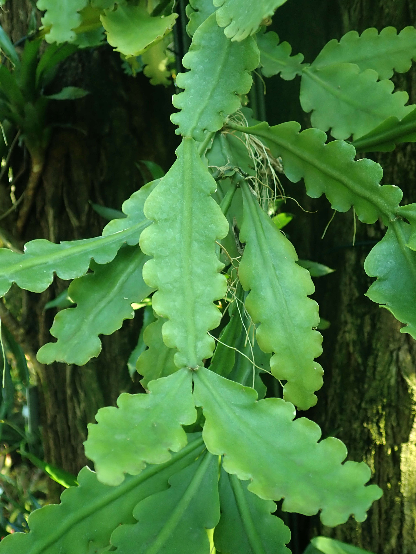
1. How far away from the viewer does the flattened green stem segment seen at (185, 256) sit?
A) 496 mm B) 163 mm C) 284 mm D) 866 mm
A
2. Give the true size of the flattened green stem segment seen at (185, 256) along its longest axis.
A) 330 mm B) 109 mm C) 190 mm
C
